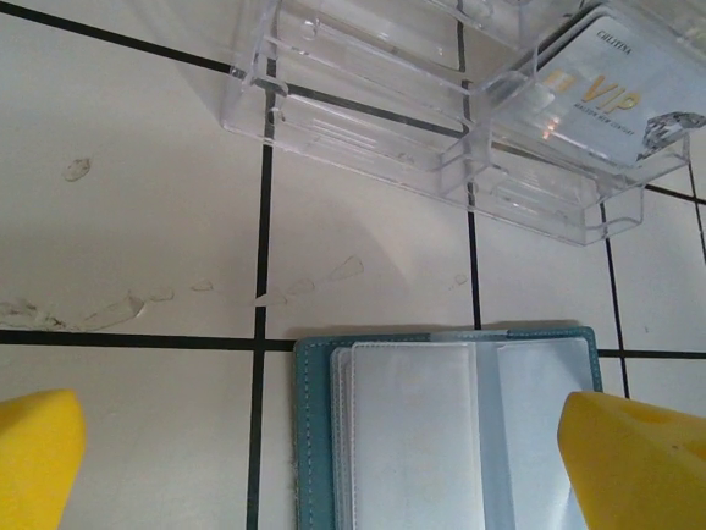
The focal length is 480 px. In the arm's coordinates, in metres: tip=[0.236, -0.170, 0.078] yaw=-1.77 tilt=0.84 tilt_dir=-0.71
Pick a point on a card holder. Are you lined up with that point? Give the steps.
Card holder: at (313, 434)
Spot straight below the gripper: (214, 395)
Offset right in the picture ≈ 0.033 m
Offset up in the picture ≈ -0.014 m
Picture right, in the arm's axes = (cos(yaw), sin(yaw)) = (cos(-1.77), sin(-1.77)) = (-0.198, -0.980)
Picture up, in the arm's axes = (-sin(yaw), cos(yaw)) = (0.980, -0.198)
Move = offset right × picture right + offset up × picture up = 0.033 × (-0.198, -0.980) + (-0.014) × (0.980, -0.198) = (-0.020, -0.030) m
New position = tip + move = (0.236, -0.170) + (-0.020, -0.030) = (0.216, -0.200) m
Distance to move = √((-0.020)² + (-0.030)²) = 0.036 m
Lined up (within 0.02 m)? 0.036 ≥ 0.02, so no
